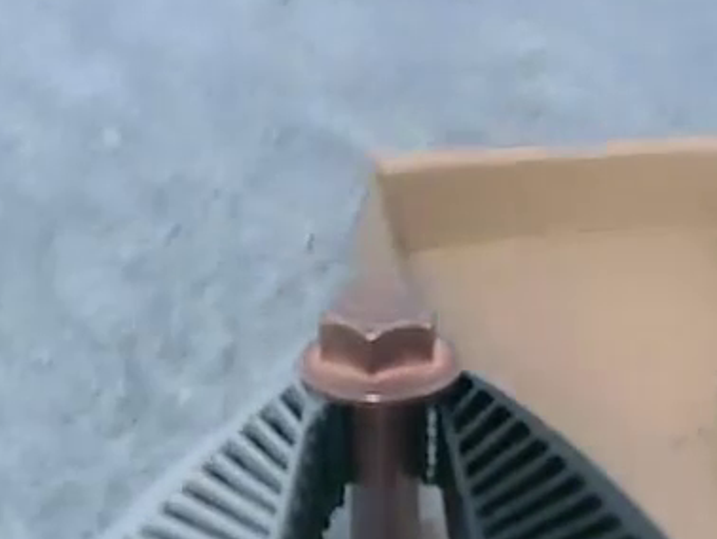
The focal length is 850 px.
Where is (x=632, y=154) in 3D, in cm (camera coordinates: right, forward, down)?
(8.6, 26.2, -3.6)

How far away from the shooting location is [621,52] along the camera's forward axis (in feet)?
1.159

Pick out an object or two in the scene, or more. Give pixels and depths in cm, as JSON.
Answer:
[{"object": "copper bolt", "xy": [374, 395], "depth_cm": 10.6}]

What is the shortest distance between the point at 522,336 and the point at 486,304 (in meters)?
0.016

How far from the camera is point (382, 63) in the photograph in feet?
1.091

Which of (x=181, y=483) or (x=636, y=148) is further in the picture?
(x=636, y=148)

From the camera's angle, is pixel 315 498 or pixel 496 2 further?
pixel 496 2

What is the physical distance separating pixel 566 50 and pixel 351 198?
0.411ft

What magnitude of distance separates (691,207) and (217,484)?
240 millimetres

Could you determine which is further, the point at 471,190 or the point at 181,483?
the point at 471,190

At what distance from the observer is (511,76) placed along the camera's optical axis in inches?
13.24

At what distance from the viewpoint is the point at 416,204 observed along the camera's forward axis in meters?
0.262

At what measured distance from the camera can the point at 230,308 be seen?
0.860 feet

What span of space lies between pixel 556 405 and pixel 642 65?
0.561ft

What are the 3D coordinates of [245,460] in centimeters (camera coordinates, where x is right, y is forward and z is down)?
(-1.3, 10.2, 2.2)

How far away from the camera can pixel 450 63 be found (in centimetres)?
33.7

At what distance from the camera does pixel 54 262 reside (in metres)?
0.267

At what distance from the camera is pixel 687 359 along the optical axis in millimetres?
264
